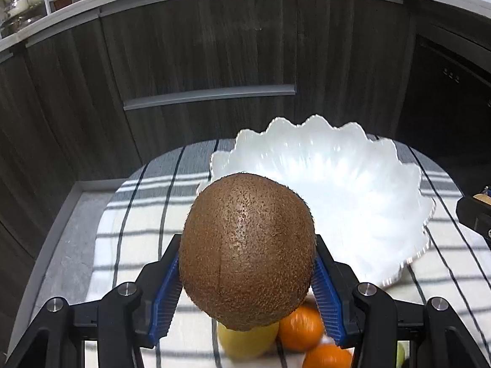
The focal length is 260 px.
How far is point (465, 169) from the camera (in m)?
0.510
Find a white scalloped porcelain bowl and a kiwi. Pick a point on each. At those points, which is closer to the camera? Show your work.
White scalloped porcelain bowl: pixel (365, 201), depth ≈ 34.1 cm
Kiwi: pixel (248, 237), depth ≈ 8.3 cm
Comparison: 8.3 < 34.1
Closer: kiwi
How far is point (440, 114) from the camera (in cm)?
59.0
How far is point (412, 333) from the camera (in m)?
0.056
